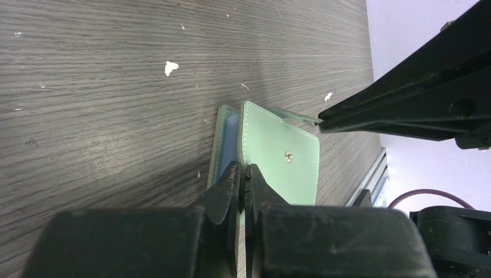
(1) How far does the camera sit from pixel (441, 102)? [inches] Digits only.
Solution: 4.4
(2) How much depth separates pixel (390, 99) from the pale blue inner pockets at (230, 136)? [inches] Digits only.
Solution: 1.3
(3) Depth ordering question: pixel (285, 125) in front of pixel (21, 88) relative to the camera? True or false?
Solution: False.
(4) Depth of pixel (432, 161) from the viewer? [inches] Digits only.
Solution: 21.4
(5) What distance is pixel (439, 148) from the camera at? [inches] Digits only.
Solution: 20.8
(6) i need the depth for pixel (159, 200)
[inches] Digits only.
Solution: 5.1
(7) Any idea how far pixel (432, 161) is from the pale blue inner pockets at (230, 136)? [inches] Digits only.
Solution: 22.3
